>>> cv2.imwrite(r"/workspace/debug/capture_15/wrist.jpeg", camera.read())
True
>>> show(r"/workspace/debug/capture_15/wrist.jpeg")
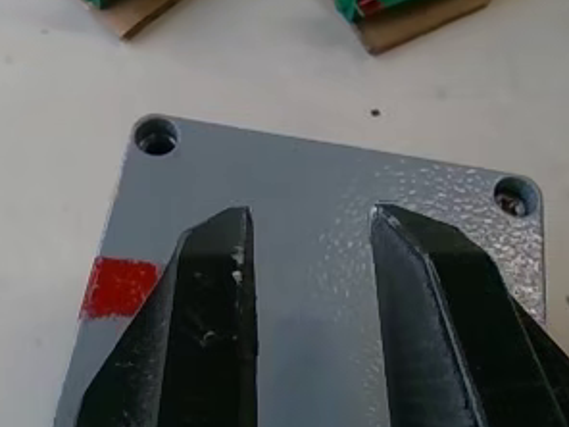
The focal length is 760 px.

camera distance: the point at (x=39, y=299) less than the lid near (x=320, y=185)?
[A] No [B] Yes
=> [A]
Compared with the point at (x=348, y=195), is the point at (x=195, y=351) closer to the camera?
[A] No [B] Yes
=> [B]
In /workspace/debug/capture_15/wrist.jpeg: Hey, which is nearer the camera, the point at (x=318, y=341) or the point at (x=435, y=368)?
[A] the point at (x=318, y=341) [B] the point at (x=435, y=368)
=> [B]
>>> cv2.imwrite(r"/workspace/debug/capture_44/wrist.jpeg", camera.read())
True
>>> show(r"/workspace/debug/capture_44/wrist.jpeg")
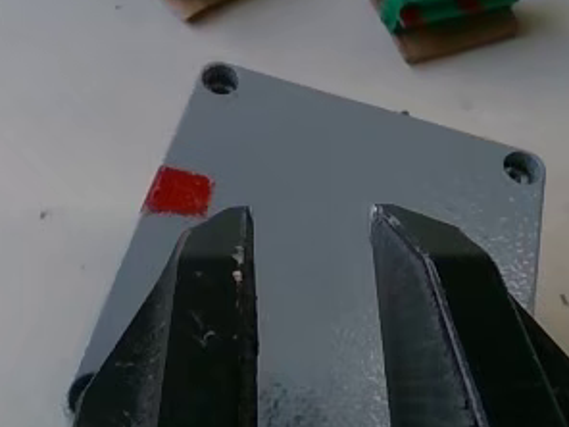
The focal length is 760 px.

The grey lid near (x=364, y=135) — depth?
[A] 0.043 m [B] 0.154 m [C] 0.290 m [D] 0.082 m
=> [B]
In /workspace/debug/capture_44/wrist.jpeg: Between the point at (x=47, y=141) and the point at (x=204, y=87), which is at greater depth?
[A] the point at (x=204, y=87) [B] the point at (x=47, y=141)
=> [B]
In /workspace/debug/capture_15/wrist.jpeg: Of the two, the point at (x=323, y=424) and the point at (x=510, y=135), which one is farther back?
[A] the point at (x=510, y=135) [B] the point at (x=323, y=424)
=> [A]
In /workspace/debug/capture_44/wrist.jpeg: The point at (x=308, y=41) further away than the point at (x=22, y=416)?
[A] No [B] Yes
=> [B]
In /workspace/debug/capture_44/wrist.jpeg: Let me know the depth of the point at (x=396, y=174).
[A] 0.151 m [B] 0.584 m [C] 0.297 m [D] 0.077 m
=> [A]
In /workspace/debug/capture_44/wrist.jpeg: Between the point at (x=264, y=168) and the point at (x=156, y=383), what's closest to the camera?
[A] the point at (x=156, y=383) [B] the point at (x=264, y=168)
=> [A]
